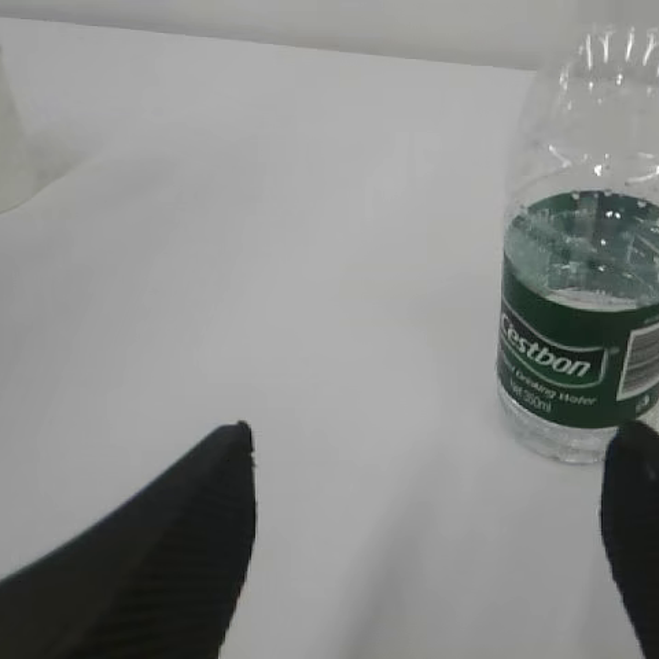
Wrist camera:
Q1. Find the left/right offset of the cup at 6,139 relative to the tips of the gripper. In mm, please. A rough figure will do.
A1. 228 to the left

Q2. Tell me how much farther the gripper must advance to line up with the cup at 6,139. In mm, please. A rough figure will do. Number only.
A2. 290

